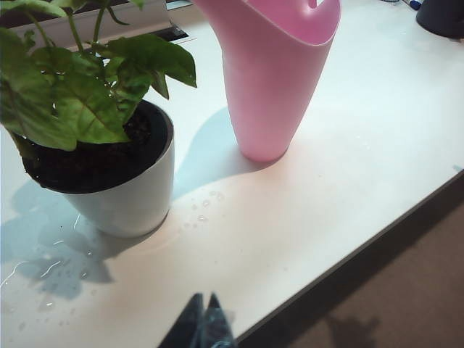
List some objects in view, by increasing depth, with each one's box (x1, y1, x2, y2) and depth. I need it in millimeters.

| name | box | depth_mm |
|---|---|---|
| potted green plant | [0, 0, 196, 237] | 215 |
| pink watering can | [193, 0, 341, 162] | 313 |

